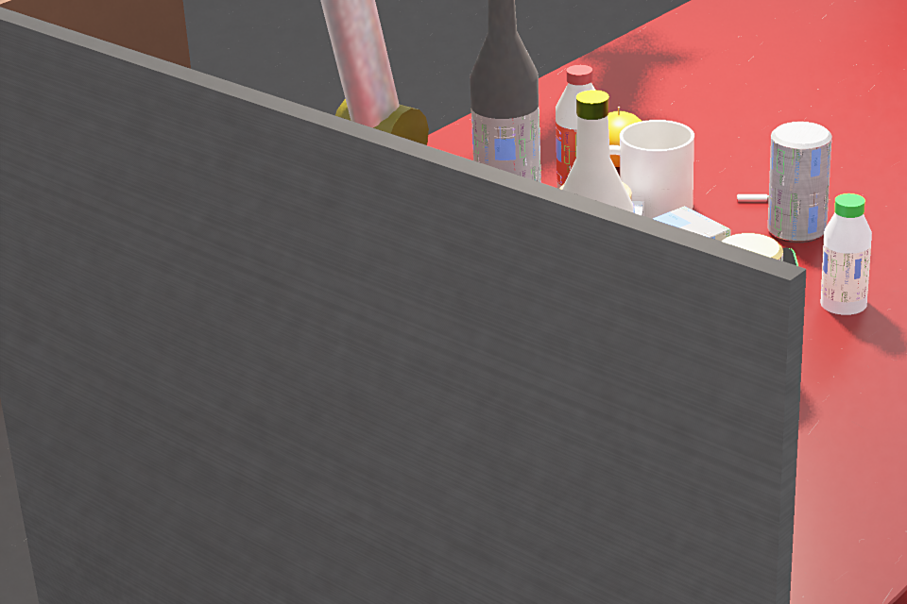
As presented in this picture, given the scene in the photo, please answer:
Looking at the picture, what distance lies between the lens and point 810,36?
2702mm

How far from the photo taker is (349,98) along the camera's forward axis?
2182 millimetres

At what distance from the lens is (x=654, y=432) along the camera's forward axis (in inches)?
56.06

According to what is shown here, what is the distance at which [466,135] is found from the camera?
246.4 cm

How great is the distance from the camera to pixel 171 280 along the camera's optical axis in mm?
1762

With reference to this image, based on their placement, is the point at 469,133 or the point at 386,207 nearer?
the point at 386,207

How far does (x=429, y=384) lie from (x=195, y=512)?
0.421 meters

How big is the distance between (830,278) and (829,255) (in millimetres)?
26

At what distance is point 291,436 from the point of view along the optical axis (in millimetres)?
1735

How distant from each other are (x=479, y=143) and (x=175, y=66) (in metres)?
0.576

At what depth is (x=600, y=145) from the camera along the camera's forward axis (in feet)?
5.937

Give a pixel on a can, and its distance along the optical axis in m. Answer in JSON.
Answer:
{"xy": [799, 181], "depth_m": 2.129}

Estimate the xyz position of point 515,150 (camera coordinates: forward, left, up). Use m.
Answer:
(2.155, -0.069, 0.168)

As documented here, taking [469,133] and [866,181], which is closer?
[866,181]

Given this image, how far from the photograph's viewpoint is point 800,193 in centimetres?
213.6

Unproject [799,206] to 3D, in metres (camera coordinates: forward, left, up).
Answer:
(2.143, -0.382, 0.106)

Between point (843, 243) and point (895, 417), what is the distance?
0.219 metres

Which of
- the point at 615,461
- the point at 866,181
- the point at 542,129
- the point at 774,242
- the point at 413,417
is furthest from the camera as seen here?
the point at 542,129
